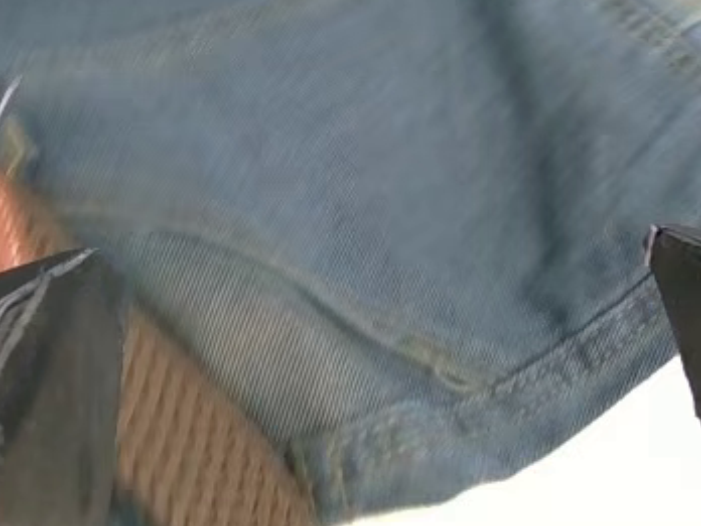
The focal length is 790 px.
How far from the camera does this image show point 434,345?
0.204m

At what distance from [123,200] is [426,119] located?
10.0cm

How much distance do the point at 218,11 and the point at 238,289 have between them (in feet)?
0.307

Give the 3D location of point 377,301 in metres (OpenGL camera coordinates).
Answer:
(0.007, -0.009, -0.205)

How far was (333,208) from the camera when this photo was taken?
21.7cm

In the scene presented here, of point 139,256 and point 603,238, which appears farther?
point 603,238

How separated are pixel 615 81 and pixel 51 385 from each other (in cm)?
23.3

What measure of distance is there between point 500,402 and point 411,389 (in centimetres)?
2.4

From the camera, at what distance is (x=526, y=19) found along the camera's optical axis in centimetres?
27.1

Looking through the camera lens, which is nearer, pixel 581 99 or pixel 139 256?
pixel 139 256

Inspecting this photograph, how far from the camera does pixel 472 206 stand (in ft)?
0.775

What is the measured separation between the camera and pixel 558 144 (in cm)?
25.3

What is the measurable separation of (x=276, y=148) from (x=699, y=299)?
5.75 inches

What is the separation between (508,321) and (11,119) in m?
0.140

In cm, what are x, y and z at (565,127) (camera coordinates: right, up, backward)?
(6.9, 4.4, -25.5)

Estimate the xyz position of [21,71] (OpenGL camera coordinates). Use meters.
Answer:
(-0.085, 0.049, -0.198)

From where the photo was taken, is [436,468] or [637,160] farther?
[637,160]

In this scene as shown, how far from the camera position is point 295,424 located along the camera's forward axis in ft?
0.592

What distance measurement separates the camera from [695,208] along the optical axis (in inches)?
9.58

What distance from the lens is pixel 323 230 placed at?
21.1 centimetres

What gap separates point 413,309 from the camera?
8.21 inches
